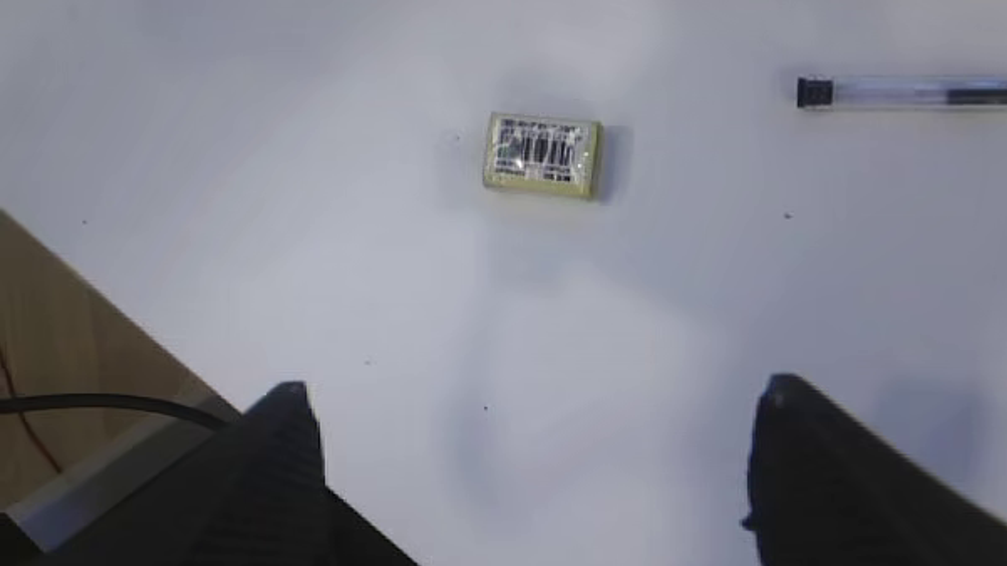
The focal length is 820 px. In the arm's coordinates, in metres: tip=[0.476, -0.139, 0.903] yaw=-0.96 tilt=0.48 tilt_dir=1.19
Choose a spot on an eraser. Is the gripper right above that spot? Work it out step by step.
Eraser: pixel (543, 156)
Spot straight below the gripper: (633, 305)
Offset right in the image ~ -0.023 m
Offset up in the image ~ 0.042 m
Image right, in the arm's axes = (cos(yaw), sin(yaw)) = (cos(-0.96), sin(-0.96)) = (0.574, -0.819)
Image up, in the arm's axes = (-sin(yaw), cos(yaw)) = (0.819, 0.574)
Move = offset right * image right + offset up * image up = -0.023 * (0.574, -0.819) + 0.042 * (0.819, 0.574) = (0.021, 0.043) m
Target = tip + move = (0.476, -0.139) + (0.021, 0.043) = (0.497, -0.096) m
Distance to move = sqrt(0.021**2 + 0.043**2) = 0.048 m
Lined up (within 0.02 m)? 0.048 >= 0.02, so no
